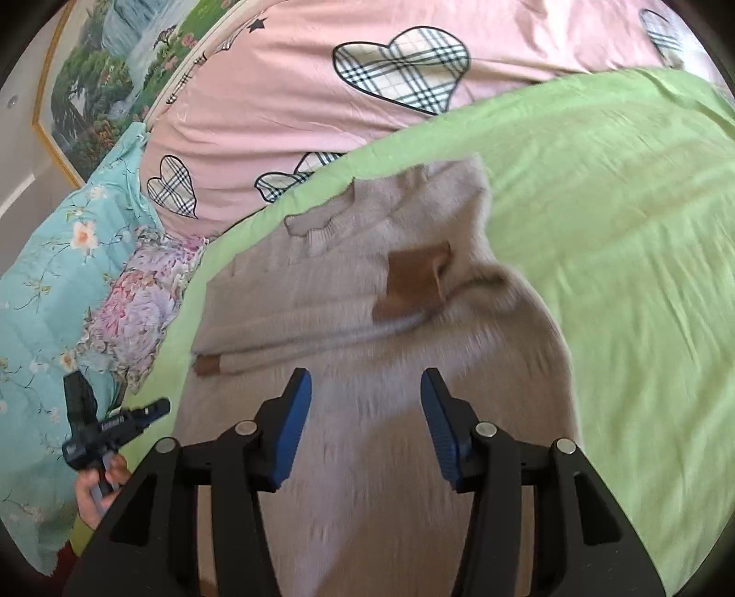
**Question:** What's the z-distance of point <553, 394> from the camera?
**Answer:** about 12.1 centimeters

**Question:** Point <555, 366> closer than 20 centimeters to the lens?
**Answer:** yes

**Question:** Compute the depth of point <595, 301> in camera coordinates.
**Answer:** about 14.1 centimeters

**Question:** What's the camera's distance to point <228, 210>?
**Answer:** about 57.1 centimeters

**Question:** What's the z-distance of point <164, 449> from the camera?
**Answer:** about 6.1 centimeters

